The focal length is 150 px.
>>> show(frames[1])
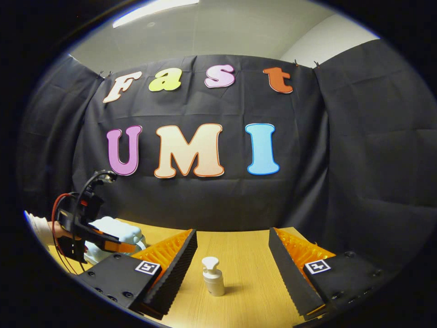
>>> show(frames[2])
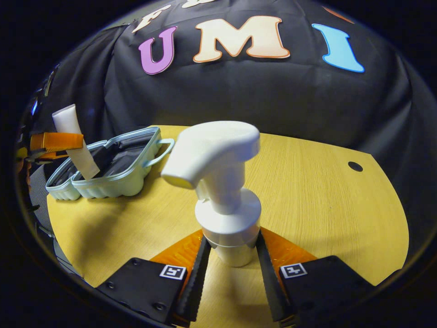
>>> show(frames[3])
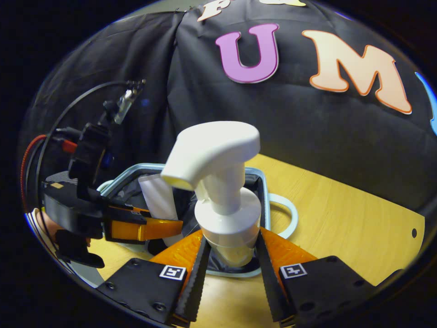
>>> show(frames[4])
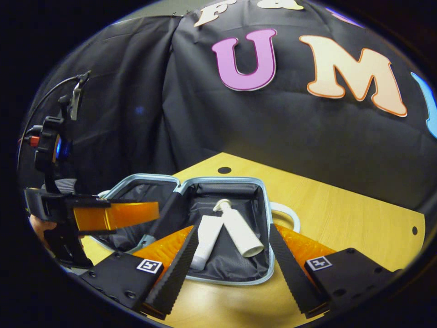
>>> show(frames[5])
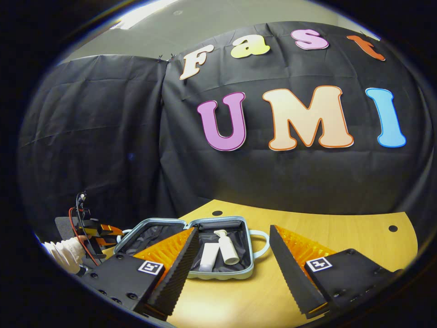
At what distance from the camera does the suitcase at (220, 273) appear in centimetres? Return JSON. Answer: {"answer_cm": 27.2}
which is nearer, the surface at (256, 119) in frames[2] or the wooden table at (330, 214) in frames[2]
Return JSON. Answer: {"answer": "wooden table at (330, 214) in frames[2]"}
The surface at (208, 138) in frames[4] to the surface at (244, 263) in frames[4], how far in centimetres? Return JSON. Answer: {"answer_cm": 68.1}
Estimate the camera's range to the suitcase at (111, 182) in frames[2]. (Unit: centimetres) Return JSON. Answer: {"answer_cm": 28.1}
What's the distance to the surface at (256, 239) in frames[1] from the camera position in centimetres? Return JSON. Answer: {"answer_cm": 61.7}
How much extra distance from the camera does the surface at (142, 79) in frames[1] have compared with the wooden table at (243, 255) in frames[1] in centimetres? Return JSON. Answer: {"answer_cm": 43.1}
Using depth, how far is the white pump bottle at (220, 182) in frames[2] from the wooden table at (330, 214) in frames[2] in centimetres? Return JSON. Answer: {"answer_cm": 27.5}
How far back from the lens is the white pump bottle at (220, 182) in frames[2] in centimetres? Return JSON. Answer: {"answer_cm": 7.1}
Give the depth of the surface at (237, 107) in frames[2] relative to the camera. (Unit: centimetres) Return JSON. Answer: {"answer_cm": 54.4}
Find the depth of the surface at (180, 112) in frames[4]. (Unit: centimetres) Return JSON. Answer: {"answer_cm": 85.0}
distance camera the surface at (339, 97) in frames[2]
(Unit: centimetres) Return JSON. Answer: {"answer_cm": 34.6}
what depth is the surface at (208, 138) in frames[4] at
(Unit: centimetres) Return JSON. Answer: {"answer_cm": 77.8}
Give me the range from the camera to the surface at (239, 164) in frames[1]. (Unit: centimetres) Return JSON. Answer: {"answer_cm": 75.6}
